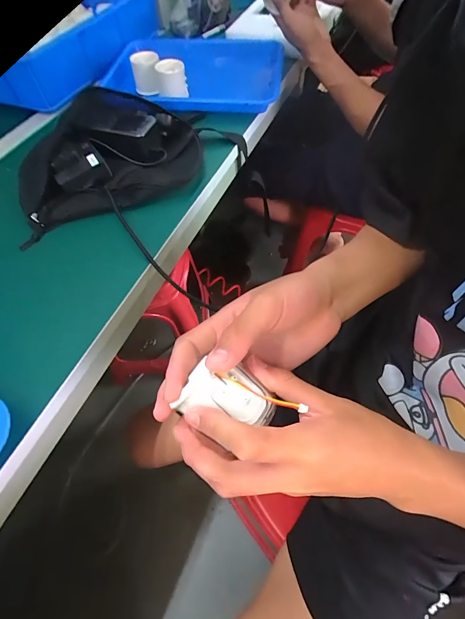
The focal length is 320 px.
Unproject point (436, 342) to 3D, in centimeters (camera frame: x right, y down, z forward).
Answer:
(19.5, 3.1, 30.3)

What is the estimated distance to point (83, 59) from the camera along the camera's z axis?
763mm

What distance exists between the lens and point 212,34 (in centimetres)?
73.7

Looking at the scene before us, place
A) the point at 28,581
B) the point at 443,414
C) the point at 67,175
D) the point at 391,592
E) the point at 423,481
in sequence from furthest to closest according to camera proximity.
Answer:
1. the point at 28,581
2. the point at 67,175
3. the point at 391,592
4. the point at 443,414
5. the point at 423,481

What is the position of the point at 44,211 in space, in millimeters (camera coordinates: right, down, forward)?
(-259, -135, 439)

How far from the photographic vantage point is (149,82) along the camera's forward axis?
2.054 feet

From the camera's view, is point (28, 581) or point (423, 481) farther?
point (28, 581)

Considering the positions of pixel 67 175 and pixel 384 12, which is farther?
pixel 384 12

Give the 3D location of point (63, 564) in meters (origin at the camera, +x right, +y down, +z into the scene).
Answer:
(-0.440, 0.667, 0.829)

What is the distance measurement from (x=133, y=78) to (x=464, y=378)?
747 mm

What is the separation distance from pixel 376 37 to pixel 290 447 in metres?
0.974

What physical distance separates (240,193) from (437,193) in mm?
863

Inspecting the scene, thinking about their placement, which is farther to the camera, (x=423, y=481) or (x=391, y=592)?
(x=391, y=592)

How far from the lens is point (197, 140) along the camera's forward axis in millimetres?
519

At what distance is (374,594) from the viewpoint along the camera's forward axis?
0.359 m

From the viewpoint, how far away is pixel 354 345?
1.332ft

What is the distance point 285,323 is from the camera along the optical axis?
0.231m

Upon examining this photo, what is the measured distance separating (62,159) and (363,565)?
2.159ft

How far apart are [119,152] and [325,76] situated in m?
0.445

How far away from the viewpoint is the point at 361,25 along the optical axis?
2.385 ft

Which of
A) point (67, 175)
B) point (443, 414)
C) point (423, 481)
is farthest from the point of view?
point (67, 175)

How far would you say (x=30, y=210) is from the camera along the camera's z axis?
445 millimetres

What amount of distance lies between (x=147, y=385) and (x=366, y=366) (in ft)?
2.608
